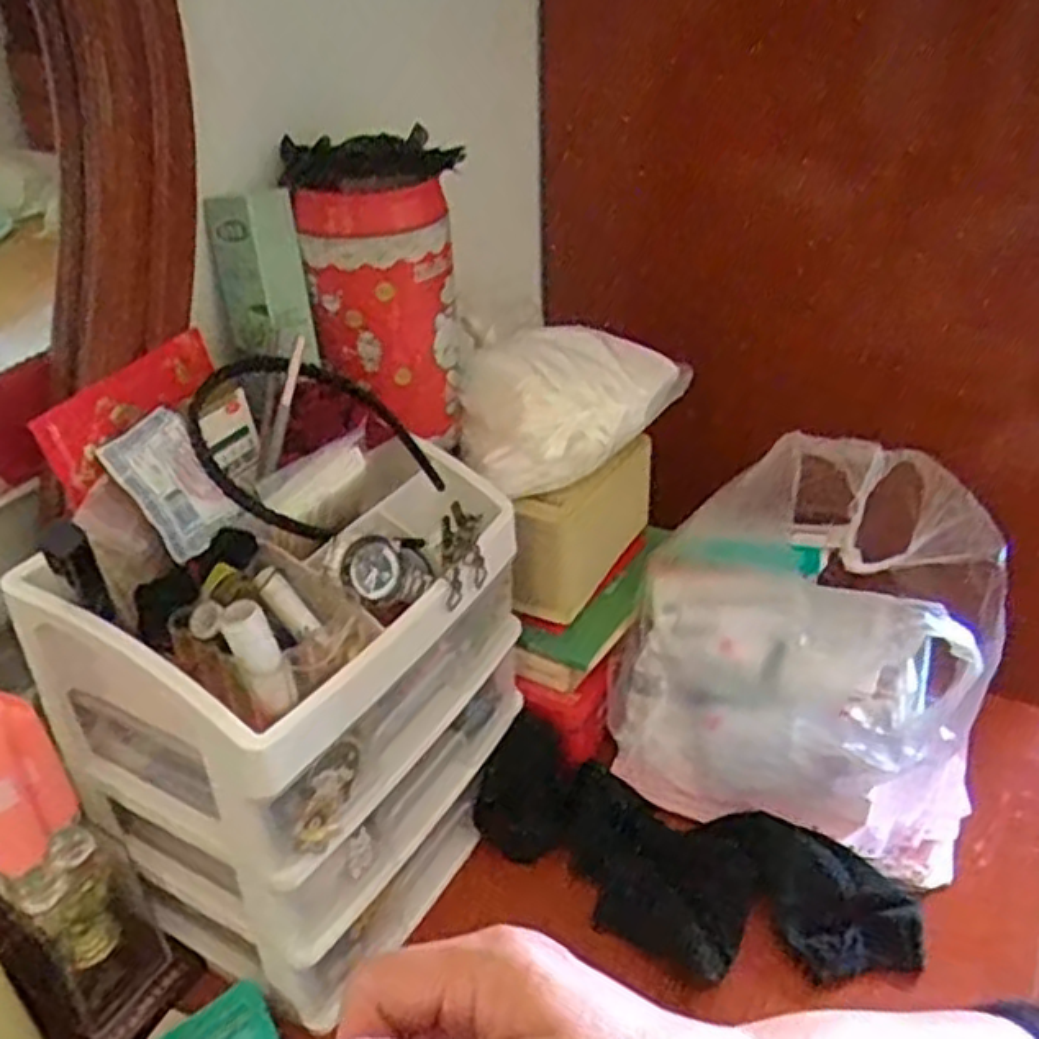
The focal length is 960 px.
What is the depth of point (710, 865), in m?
0.599
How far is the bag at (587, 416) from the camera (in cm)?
66.6
